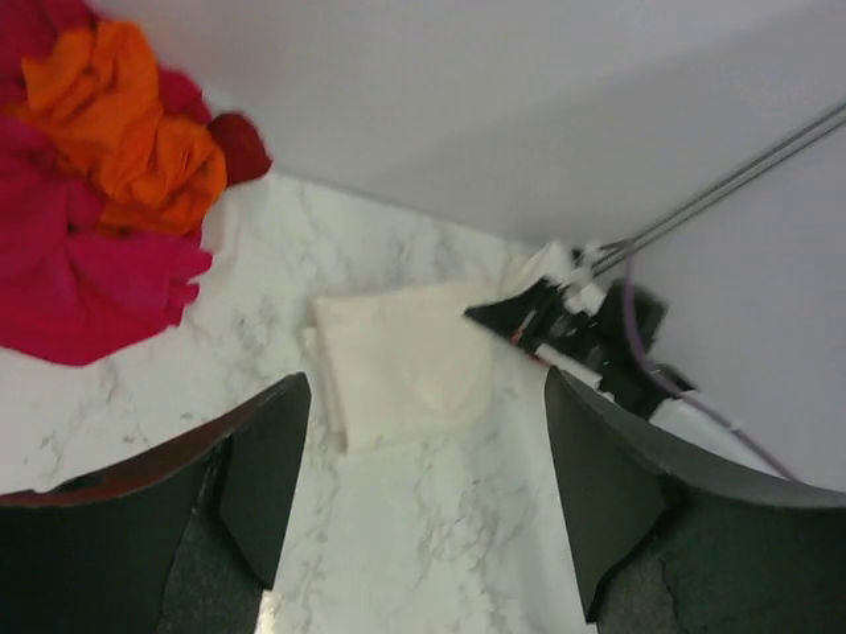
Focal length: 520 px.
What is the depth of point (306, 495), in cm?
62.5
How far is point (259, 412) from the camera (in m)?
0.108
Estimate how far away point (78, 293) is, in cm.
53.3
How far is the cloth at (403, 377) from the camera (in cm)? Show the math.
True size: about 23.0 cm
Edges: (393, 292), (411, 440)
Size in pixels = sqrt((411 - 393)^2 + (440 - 292)^2) = 149 px
Depth = focal length * true size / size in pixels = 520 * 23.0 / 149 = 80.3 cm
